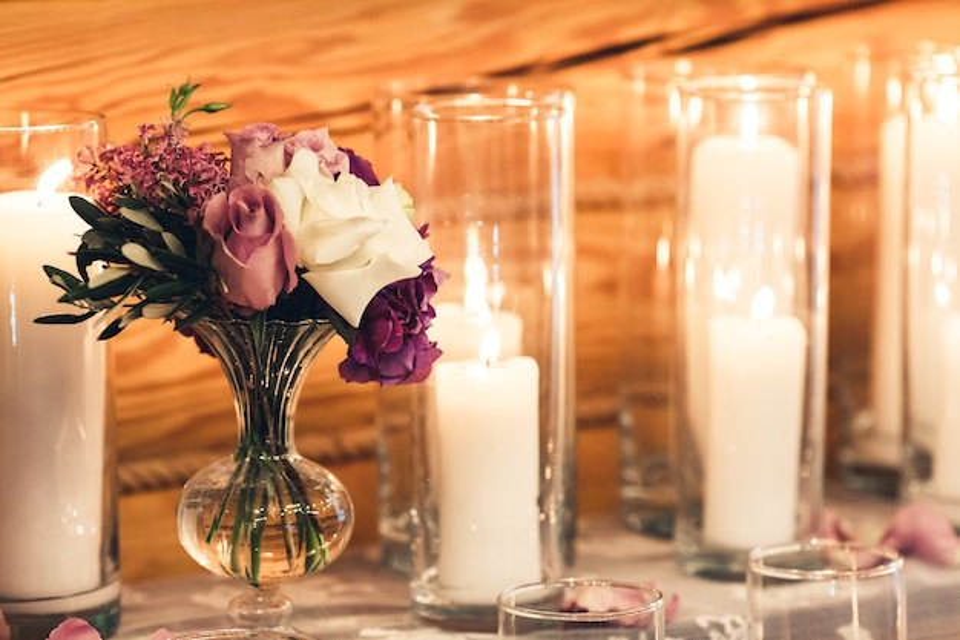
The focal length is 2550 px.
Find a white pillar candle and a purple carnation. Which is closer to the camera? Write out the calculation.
White pillar candle: pixel (888, 301), depth: about 159.2 cm
Purple carnation: pixel (396, 333), depth: about 122.1 cm
Comparison: 122.1 < 159.2
Answer: purple carnation
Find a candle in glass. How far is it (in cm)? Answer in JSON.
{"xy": [486, 475], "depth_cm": 133.6}
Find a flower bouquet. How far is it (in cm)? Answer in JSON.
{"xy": [258, 313], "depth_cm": 120.3}
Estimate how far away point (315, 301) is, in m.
1.220
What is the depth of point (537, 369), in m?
1.354
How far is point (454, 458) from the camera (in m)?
1.337
